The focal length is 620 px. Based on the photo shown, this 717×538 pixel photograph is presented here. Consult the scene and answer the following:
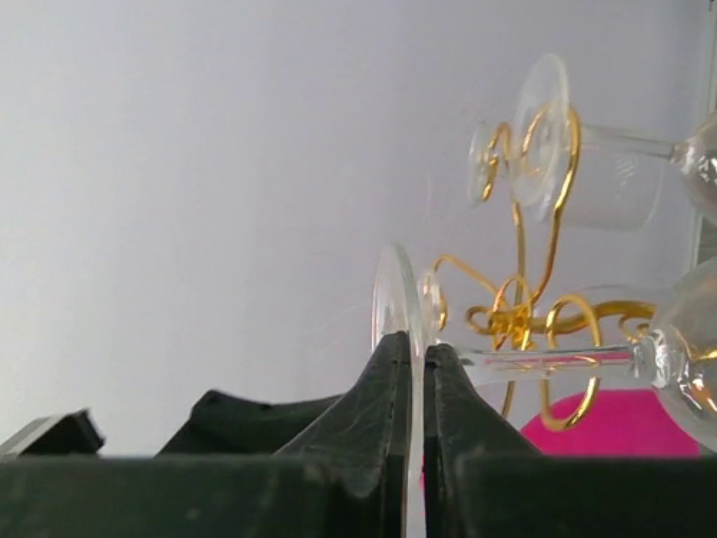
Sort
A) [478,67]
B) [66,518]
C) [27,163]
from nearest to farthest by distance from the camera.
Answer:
1. [66,518]
2. [27,163]
3. [478,67]

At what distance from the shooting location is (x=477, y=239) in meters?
0.702

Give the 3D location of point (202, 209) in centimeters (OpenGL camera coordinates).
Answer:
(-15.8, 6.1, -66.3)

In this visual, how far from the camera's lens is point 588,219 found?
0.385 m

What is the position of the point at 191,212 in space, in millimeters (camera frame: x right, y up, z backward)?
(-169, 58, -662)

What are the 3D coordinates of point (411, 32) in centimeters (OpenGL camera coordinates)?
(6.0, 26.0, -68.2)

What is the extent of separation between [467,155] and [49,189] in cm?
43.0

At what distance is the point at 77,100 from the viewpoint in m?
0.643

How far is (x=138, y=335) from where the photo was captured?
661 millimetres

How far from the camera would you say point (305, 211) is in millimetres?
677

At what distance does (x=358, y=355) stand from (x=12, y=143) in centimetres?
40.0

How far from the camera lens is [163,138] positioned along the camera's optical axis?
0.655 m

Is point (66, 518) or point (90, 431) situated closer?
point (66, 518)

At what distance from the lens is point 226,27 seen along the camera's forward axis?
659mm

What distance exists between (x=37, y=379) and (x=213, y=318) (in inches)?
7.01

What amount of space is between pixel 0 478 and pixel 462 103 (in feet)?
2.296

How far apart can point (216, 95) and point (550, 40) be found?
37.9 centimetres

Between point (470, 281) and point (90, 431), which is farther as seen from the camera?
point (470, 281)

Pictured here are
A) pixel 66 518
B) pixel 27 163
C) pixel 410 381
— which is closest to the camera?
pixel 66 518

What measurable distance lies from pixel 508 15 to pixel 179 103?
0.374 meters

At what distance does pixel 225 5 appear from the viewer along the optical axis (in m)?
0.657

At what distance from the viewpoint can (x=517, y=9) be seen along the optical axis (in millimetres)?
697
